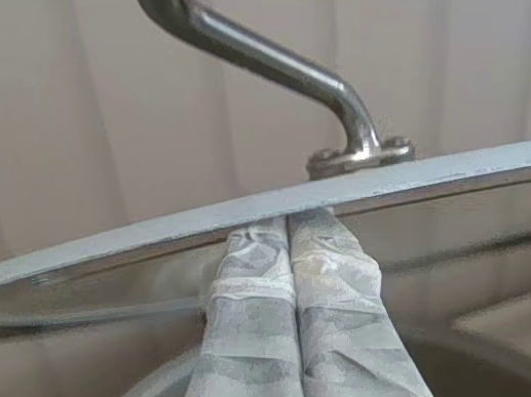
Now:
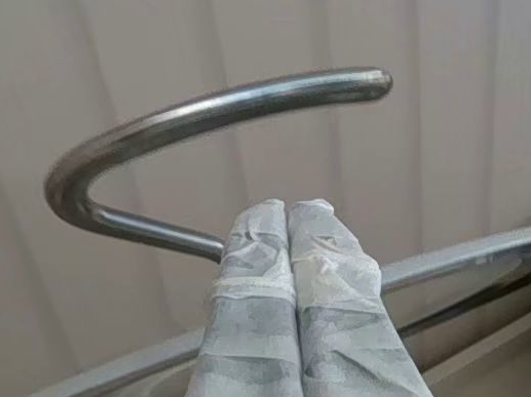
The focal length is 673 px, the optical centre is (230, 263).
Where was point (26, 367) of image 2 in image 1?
[75, 214]
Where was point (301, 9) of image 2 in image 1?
out of view
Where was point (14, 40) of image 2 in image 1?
out of view
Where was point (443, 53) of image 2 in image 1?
out of view
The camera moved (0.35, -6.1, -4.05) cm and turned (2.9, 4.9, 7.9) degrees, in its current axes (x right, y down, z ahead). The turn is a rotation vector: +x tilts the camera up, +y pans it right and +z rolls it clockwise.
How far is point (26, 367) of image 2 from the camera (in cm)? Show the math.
Same point in image 1: (75, 214)
Lens distortion: small
With the camera's turn undone = (75, 214) rotated by (-2.9, -4.9, -7.9) degrees = (10, 274)
Parallax in y = 274 - 367 = -93 px
Pixels from centre = 274 - 263 = 11 px
Depth = (focal length * move down - pixels from centre * move ahead) / parallax = (673 * (-6.1) - 11 * (-4.05)) / (-93) = (-4105.3 - (-44.55)) / (-93) = -4060.75 / (-93) = 43.7 cm
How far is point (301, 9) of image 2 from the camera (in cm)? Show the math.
Same point in image 1: out of view, so can't triangulate
Depth ~ 40.5 cm
